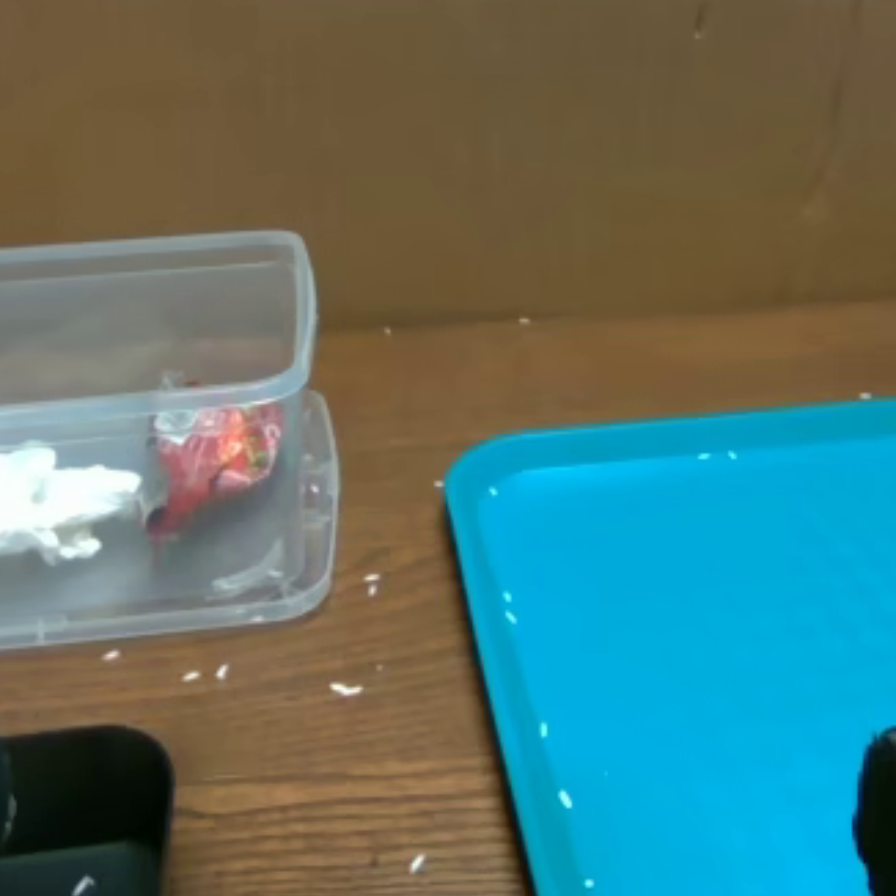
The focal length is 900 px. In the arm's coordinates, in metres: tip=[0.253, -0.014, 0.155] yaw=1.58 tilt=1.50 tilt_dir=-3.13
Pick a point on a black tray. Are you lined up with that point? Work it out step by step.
Black tray: pixel (94, 784)
Spot straight below the gripper: below the image
Offset right in the image ≈ -0.102 m
Offset up in the image ≈ 0.111 m
Image right, in the arm's axes = (cos(yaw), sin(yaw)) = (cos(1.58), sin(1.58)) = (-0.009, 1.000)
Image up, in the arm's axes = (-sin(yaw), cos(yaw)) = (-1.000, -0.009)
Move = offset right × image right + offset up × image up = -0.102 × (-0.009, 1.000) + 0.111 × (-1.000, -0.009) = (-0.110, -0.103) m
Goal = tip + move = (0.253, -0.014) + (-0.110, -0.103) = (0.143, -0.117) m
Length of the move = √((-0.110)² + (-0.103)²) = 0.151 m
Lined up (within 0.02 m)? 0.151 ≥ 0.02, so no
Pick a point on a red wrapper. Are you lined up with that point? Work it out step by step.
Red wrapper: pixel (218, 443)
Spot straight below the gripper: below the image
Offset right in the image ≈ -0.079 m
Offset up in the image ≈ 0.214 m
Image right, in the arm's axes = (cos(yaw), sin(yaw)) = (cos(1.58), sin(1.58)) = (-0.009, 1.000)
Image up, in the arm's axes = (-sin(yaw), cos(yaw)) = (-1.000, -0.009)
Move = offset right × image right + offset up × image up = -0.079 × (-0.009, 1.000) + 0.214 × (-1.000, -0.009) = (-0.213, -0.081) m
Goal = tip + move = (0.253, -0.014) + (-0.213, -0.081) = (0.040, -0.095) m
Length of the move = √((-0.213)² + (-0.081)²) = 0.228 m
Lined up (within 0.02 m)? 0.228 ≥ 0.02, so no
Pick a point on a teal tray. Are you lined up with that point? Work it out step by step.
Teal tray: pixel (773, 584)
Spot straight below the gripper: below the image
Offset right in the image ≈ 0.138 m
Offset up in the image ≈ 0.228 m
Image right, in the arm's axes = (cos(yaw), sin(yaw)) = (cos(1.58), sin(1.58)) = (-0.009, 1.000)
Image up, in the arm's axes = (-sin(yaw), cos(yaw)) = (-1.000, -0.009)
Move = offset right × image right + offset up × image up = 0.138 × (-0.009, 1.000) + 0.228 × (-1.000, -0.009) = (-0.229, 0.136) m
Goal = tip + move = (0.253, -0.014) + (-0.229, 0.136) = (0.024, 0.122) m
Length of the move = √((-0.229)² + 0.136²) = 0.266 m
Lined up (within 0.02 m)? 0.266 ≥ 0.02, so no
